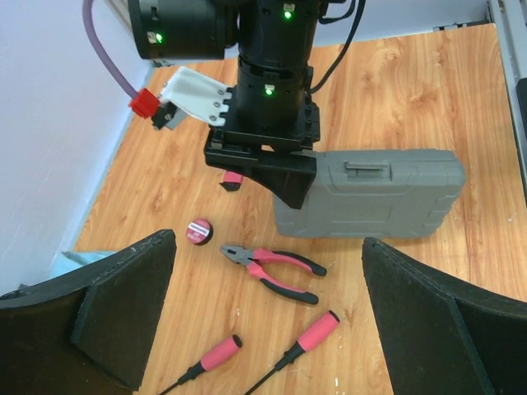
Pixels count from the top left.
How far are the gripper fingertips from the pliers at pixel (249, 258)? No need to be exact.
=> 13 inches
